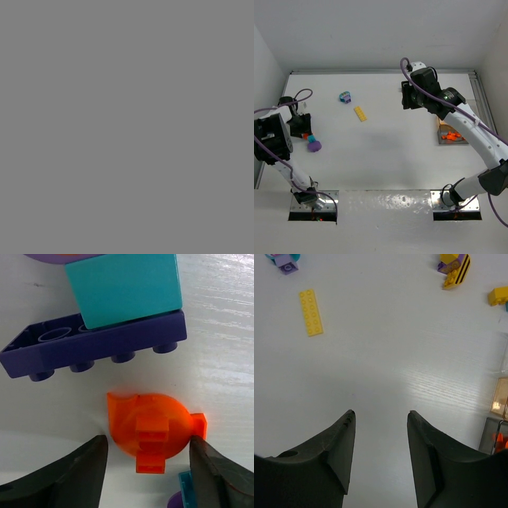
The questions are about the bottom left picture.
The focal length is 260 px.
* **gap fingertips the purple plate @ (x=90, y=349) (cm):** 7.6
